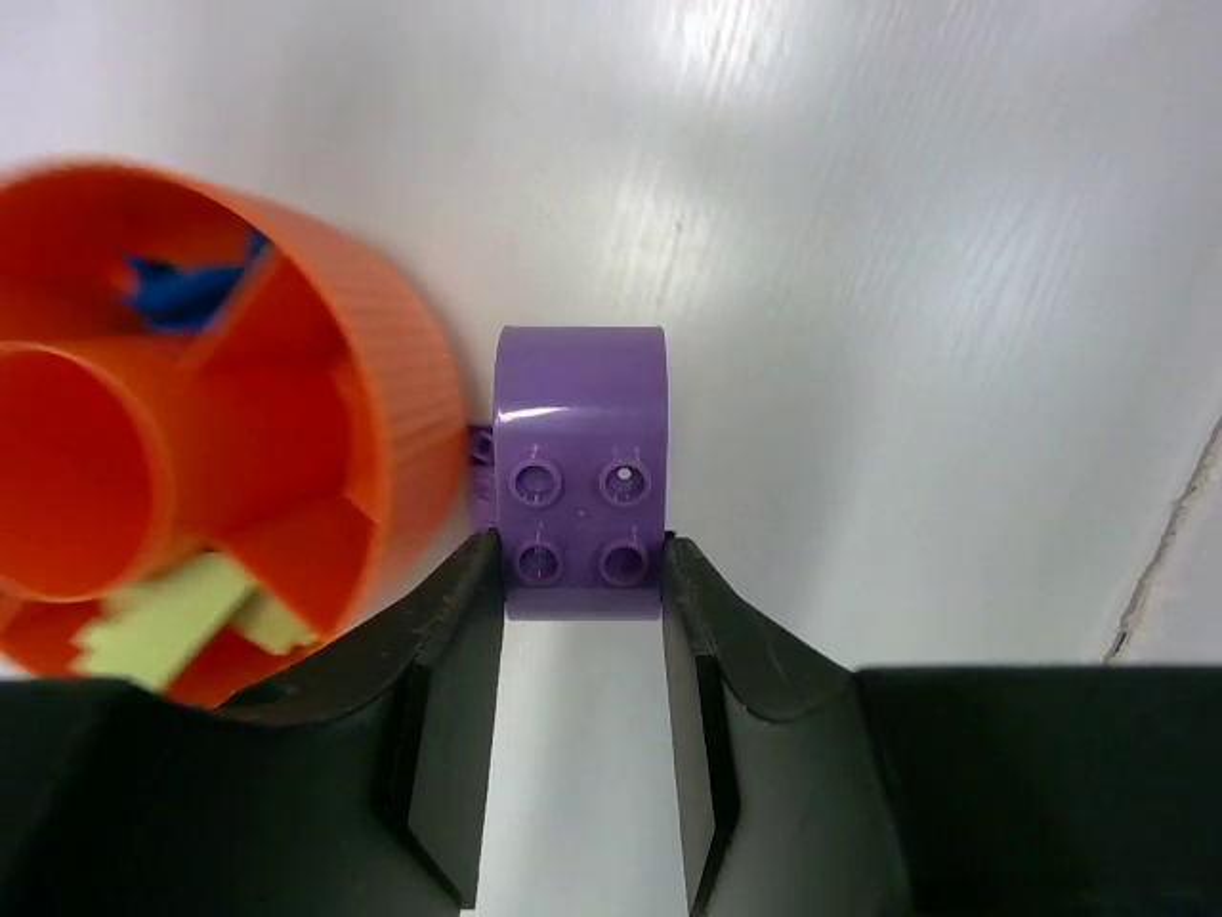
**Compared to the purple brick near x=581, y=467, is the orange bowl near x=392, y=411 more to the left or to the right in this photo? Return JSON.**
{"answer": "left"}

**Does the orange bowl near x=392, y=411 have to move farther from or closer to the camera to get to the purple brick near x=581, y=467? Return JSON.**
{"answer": "closer"}

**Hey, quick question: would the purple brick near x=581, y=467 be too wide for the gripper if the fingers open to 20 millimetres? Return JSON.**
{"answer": true}

